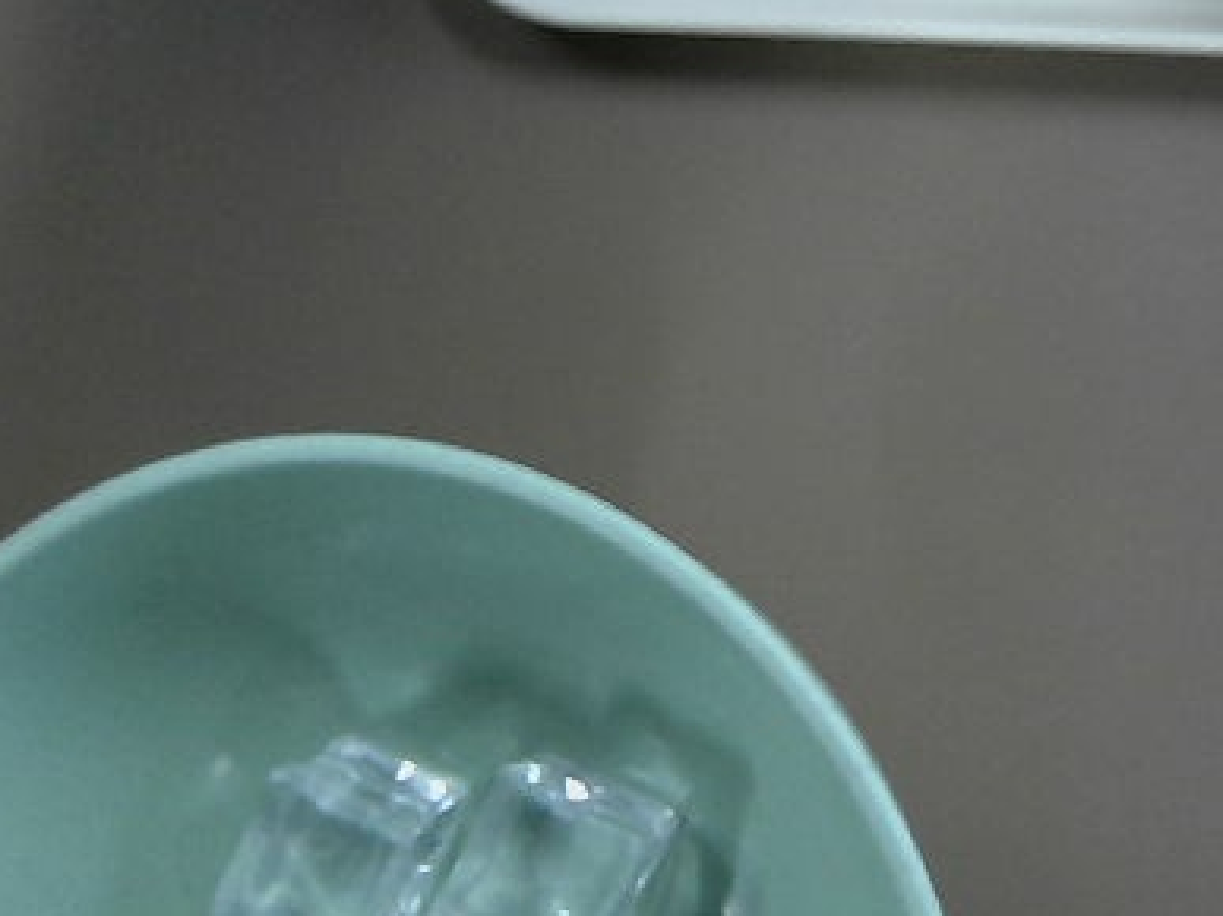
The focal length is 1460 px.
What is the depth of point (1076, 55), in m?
0.279
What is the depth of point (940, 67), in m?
0.280
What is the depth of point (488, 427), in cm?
27.8
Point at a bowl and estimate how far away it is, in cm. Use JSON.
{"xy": [39, 778], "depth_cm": 17.0}
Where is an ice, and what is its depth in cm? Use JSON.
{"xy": [327, 879], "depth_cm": 18.5}
